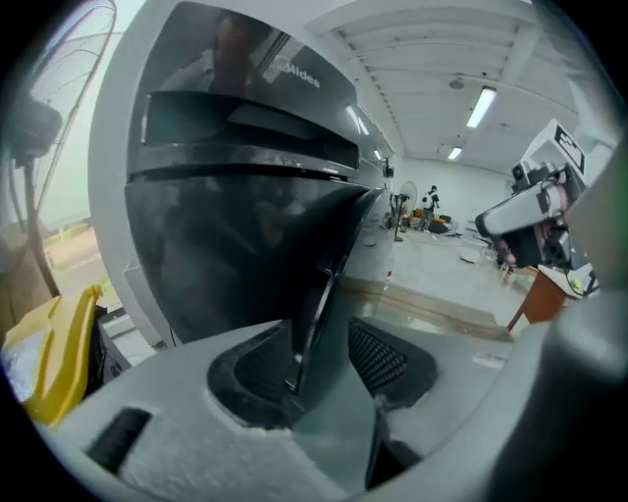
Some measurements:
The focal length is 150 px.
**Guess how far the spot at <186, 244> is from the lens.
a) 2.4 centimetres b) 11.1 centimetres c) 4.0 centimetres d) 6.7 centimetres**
d

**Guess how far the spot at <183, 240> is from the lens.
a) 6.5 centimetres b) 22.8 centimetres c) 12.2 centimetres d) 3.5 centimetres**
a

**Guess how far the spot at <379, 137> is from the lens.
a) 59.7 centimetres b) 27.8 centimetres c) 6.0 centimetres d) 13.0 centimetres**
b

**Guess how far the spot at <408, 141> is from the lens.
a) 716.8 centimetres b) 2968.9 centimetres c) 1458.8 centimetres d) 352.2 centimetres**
d

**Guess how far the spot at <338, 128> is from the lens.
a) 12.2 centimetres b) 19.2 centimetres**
a

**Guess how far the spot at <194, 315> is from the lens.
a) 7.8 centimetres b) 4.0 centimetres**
a

